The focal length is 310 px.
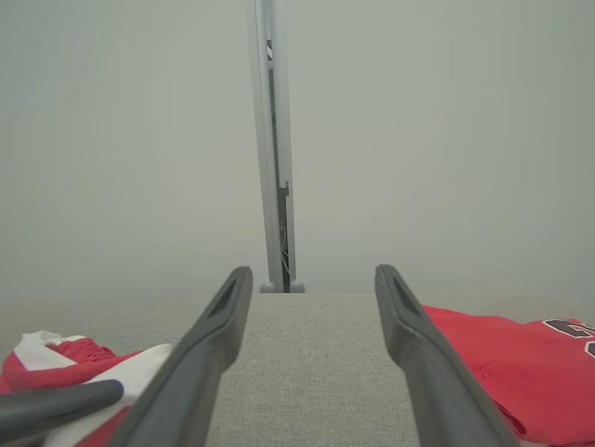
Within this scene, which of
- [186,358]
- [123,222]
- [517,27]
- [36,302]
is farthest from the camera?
[123,222]

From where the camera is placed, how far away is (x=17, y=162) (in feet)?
2.545

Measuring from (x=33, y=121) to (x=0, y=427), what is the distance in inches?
34.83

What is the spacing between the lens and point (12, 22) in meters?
0.684

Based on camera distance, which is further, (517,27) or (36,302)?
(517,27)

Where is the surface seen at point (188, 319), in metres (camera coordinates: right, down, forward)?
(-0.147, 0.129, 0.408)

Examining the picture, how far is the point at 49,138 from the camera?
29.54 inches

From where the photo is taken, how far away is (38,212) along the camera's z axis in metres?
0.808

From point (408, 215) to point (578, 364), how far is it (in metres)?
0.490

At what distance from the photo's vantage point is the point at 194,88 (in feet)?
2.265

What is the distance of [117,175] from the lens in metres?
0.760

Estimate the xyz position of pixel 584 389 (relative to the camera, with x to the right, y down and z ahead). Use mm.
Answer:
(242, 139, 230)

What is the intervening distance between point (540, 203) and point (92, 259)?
3.705 ft

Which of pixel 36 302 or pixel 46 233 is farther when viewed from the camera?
pixel 46 233

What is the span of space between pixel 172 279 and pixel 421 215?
25.98 inches

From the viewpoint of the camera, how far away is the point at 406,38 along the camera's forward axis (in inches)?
24.74

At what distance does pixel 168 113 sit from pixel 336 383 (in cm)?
66.6

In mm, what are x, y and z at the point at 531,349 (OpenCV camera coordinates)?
(228, 122, 276)

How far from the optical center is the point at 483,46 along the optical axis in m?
0.614

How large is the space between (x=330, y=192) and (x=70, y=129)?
623 millimetres

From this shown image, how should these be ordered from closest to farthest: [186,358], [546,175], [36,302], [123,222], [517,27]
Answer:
[186,358] < [36,302] < [517,27] < [546,175] < [123,222]

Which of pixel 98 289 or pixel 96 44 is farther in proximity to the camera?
pixel 98 289

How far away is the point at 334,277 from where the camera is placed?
2.591 feet
